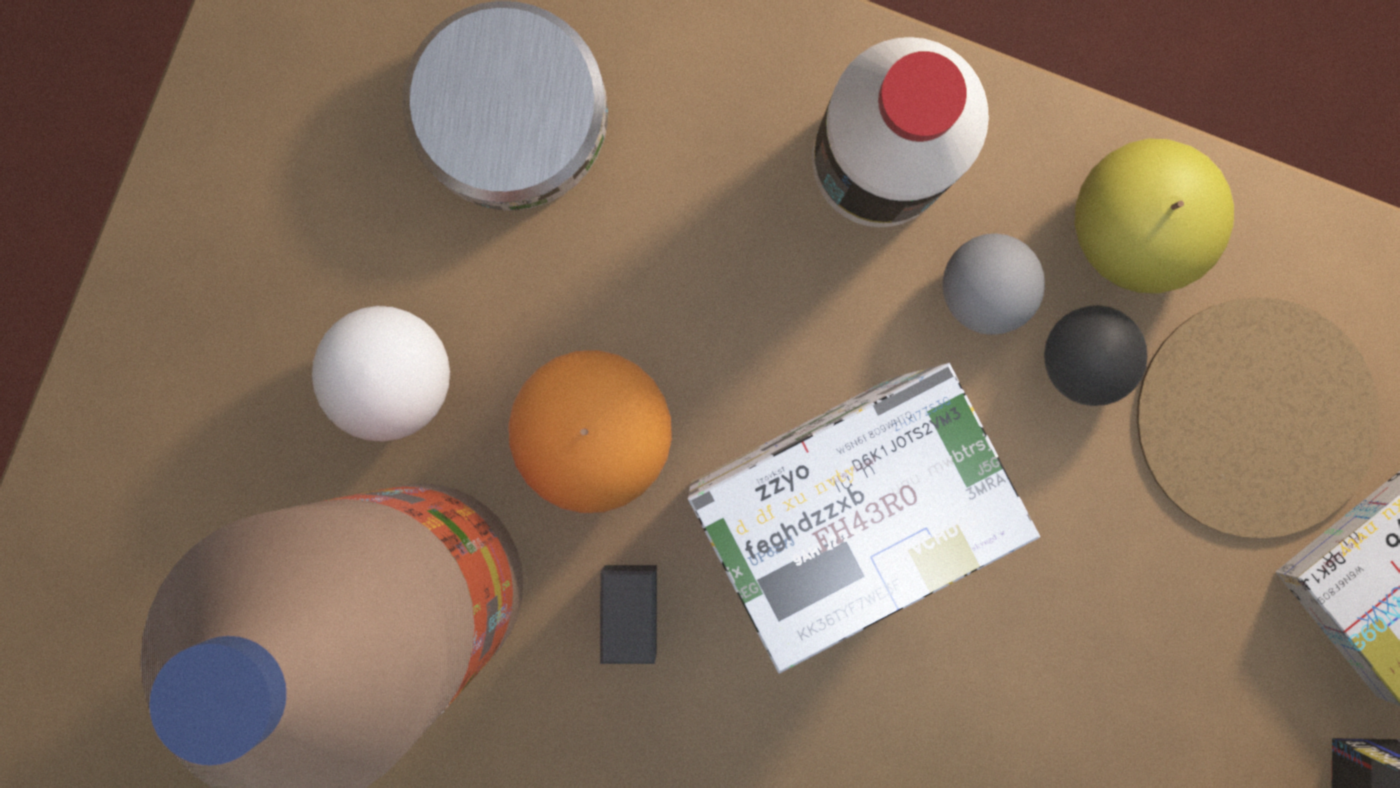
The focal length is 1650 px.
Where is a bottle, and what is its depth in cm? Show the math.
Position in the image: (898, 131)
Edge pixels: (841, 76), (950, 185)
Span in the image = sqrt((950 - 841)^2 + (185 - 76)^2) = 154 px
True span ≈ 5.8 cm
Depth = focal length * true span / span in the image = 1650 * 5.8 / 154 = 62.1 cm
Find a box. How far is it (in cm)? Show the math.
Position in the image: (860, 513)
Edge pixels: (730, 580), (991, 444)
Span in the image = sqrt((991 - 730)^2 + (580 - 444)^2) = 294 px
True span ≈ 9.8 cm
Depth = focal length * true span / span in the image = 1650 * 9.8 / 294 = 55.0 cm
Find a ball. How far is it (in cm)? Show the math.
Position in the image: (380, 373)
Edge pixels: (312, 373), (449, 373)
Span in the image = 449 - 312 = 137 px
True span ≈ 5.5 cm
Depth = focal length * true span / span in the image = 1650 * 5.5 / 137 = 66.2 cm
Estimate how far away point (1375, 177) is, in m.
1.606
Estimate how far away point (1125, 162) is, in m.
0.673
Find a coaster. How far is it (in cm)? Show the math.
Position in the image: (1258, 417)
Edge pixels: (1204, 310), (1312, 525)
Span in the image = sqrt((1312 - 1204)^2 + (525 - 310)^2) = 241 px
True span ≈ 10.4 cm
Depth = focal length * true span / span in the image = 1650 * 10.4 / 241 = 71.2 cm
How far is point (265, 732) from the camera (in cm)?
41.1
